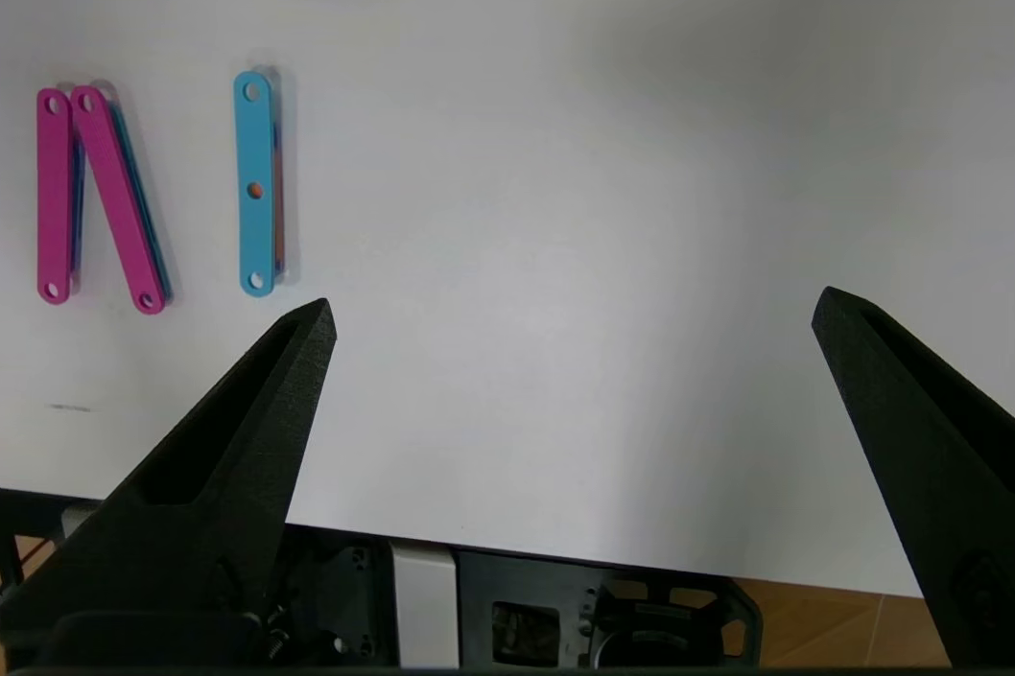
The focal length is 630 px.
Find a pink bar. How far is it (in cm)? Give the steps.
Pixel: (94, 121)
Opposite edges: (83, 86), (154, 313)
Apparent size = sqrt((154 - 83)**2 + (313 - 86)**2) = 238 px
Actual size ~ 12.8 cm
Distance from the camera = focal length * actual size / apparent size = 630 * 12.8 / 238 = 33.9 cm
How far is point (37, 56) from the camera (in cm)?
34.7
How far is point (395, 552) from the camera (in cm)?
49.2
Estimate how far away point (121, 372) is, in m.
0.409
